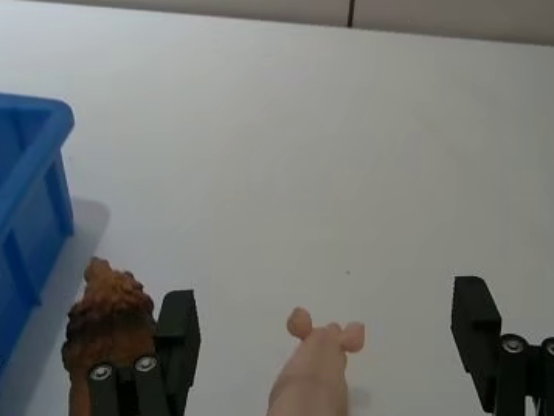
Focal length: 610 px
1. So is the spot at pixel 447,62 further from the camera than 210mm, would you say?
yes
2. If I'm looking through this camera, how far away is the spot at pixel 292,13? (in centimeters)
about 52.8cm
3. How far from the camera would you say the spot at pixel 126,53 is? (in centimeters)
about 47.6cm
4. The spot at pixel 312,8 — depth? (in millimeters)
about 524mm
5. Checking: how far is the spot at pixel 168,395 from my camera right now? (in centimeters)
about 15.1cm
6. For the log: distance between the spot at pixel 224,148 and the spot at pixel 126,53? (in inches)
about 5.5in
